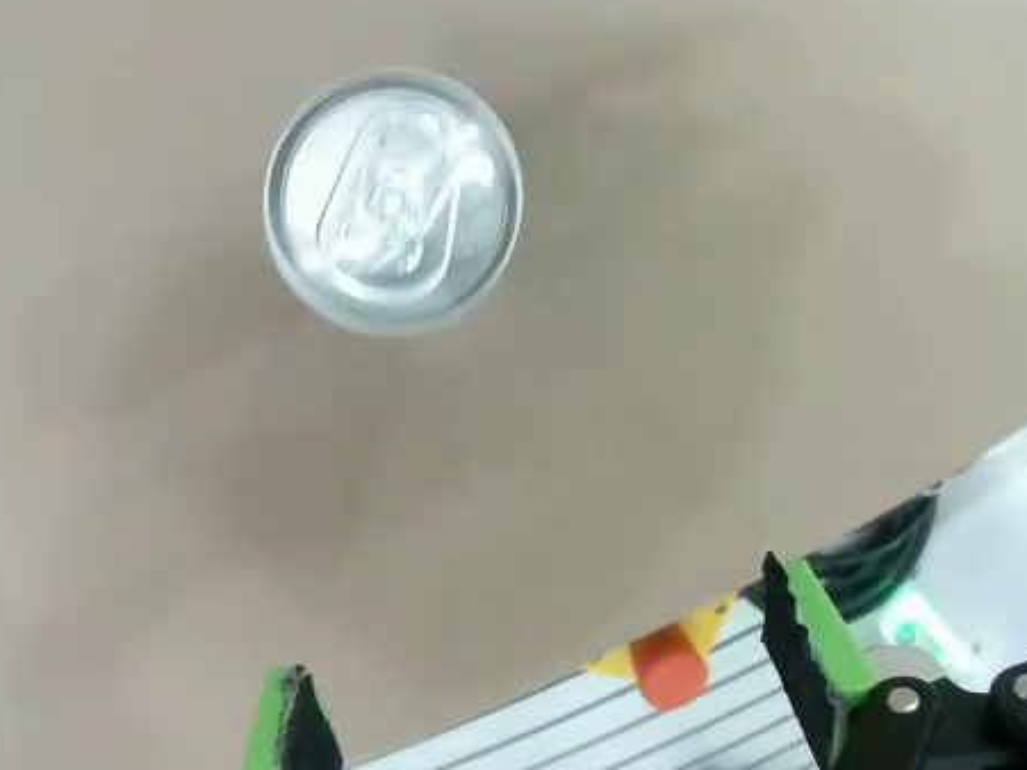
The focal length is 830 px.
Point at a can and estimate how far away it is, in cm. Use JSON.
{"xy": [395, 181], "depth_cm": 15.8}
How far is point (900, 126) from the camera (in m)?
0.290
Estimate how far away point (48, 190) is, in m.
0.274
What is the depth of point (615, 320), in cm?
30.6
